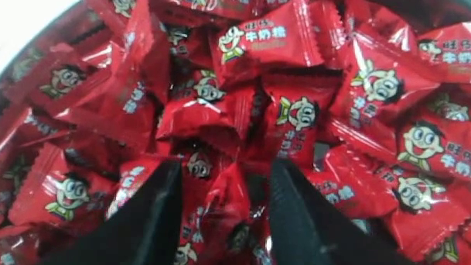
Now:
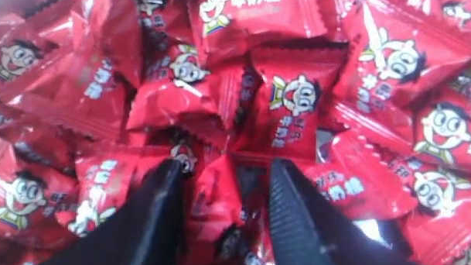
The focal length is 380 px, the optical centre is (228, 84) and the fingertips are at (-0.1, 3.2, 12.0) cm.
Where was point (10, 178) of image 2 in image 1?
[61, 178]
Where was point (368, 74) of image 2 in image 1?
[358, 97]
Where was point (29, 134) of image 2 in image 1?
[77, 142]
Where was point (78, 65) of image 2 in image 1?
[118, 85]
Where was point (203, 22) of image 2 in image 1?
[222, 52]
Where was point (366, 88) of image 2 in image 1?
[356, 108]
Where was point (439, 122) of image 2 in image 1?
[417, 136]
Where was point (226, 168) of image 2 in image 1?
[237, 174]
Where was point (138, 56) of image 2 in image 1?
[167, 78]
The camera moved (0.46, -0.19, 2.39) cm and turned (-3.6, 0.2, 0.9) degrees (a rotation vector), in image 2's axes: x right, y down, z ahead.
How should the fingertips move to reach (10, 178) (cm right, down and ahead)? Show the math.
In image 1: (61, 178)
Lens distortion: small
With the camera's turn undone = (61, 178) rotated by (3.6, -0.2, -0.9) degrees = (63, 156)
Shift in x = 63 − 10 = 53 px
Pixels from centre = 63 − 228 = -165 px
Depth = (focal length × move right − pixels from centre × move ahead) / shift = (380 × 0.46 − (-165) × 2.39) / 53 = (174.8 − (-394.35)) / 53 = 569.15 / 53 = 10.7 cm
Right of the camera = (x − centre x) × depth / focal length = (10 − 228) × 10.7 / 380 = -6.1 cm
Down from the camera = (y − centre y) × depth / focal length = (178 − 84) × 10.7 / 380 = 2.6 cm
From the fingertips = (right, down, depth) − fingertips = (-6.1, 2.6, 10.7) − (-0.1, 3.2, 12.0) = (-6.0, -0.6, -1.3) cm
Between the fingers? no
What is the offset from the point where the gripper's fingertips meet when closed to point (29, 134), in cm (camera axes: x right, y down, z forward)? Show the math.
In image 1: (77, 142)
Lens distortion: small
With the camera's turn undone = (77, 142) rotated by (3.6, -0.2, -0.9) degrees = (77, 120)
Shift in x = 77 − 29 = 48 px
Pixels from centre = 77 − 228 = -151 px
Depth = (focal length × move right − pixels from centre × move ahead) / shift = (380 × 0.46 − (-151) × 2.39) / 48 = (174.8 − (-360.89)) / 48 = 535.69 / 48 = 11.2 cm
Right of the camera = (x − centre x) × depth / focal length = (29 − 228) × 11.2 / 380 = -5.9 cm
Down from the camera = (y − centre y) × depth / focal length = (134 − 84) × 11.2 / 380 = 1.5 cm
From the fingertips = (right, down, depth) − fingertips = (-5.9, 1.5, 11.2) − (-0.1, 3.2, 12.0) = (-5.8, -1.7, -0.8) cm
Between the fingers? no
